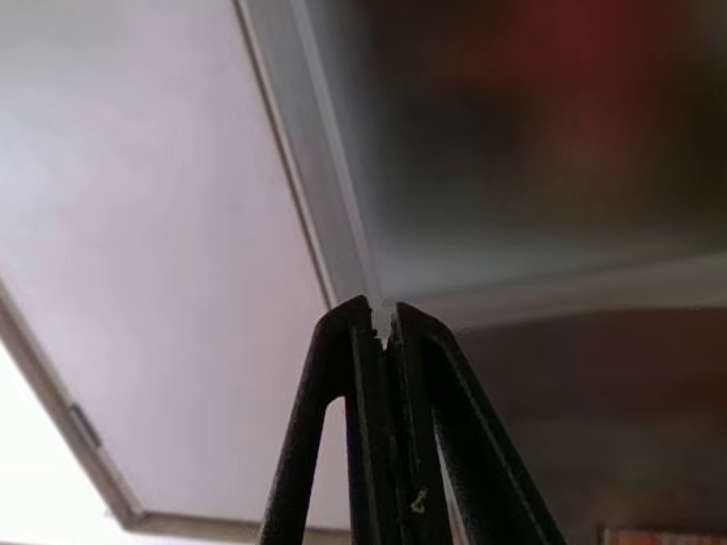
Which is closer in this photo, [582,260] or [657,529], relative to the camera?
[582,260]

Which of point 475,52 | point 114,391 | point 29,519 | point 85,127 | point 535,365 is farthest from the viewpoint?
point 29,519

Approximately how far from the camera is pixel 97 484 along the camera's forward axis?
141.2 centimetres

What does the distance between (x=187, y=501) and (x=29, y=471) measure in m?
0.288

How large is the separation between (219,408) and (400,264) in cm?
62.2

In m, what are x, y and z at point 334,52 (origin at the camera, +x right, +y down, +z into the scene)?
(-0.022, -0.150, 0.600)

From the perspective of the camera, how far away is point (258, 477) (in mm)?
1278

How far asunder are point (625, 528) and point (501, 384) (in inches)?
9.28

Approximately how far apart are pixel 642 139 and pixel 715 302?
0.147 meters

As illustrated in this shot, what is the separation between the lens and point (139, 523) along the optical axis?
148.5cm

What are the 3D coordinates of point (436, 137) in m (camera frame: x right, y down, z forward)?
(0.051, -0.097, 0.632)

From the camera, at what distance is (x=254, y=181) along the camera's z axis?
96.0cm

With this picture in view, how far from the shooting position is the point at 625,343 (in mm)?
705

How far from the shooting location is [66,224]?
3.511 ft

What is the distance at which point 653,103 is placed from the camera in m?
0.581

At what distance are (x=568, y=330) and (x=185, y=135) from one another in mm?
476

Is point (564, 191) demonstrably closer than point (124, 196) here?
Yes

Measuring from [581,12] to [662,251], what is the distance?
0.190m

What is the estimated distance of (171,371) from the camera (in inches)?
47.58

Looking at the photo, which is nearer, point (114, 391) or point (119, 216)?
point (119, 216)

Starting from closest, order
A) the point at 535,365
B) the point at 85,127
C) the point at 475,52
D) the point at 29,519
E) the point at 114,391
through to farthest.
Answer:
the point at 475,52 → the point at 535,365 → the point at 85,127 → the point at 114,391 → the point at 29,519

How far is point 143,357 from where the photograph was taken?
1.202 meters

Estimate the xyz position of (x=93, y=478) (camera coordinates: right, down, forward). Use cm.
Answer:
(-46.4, 35.2, 140.4)
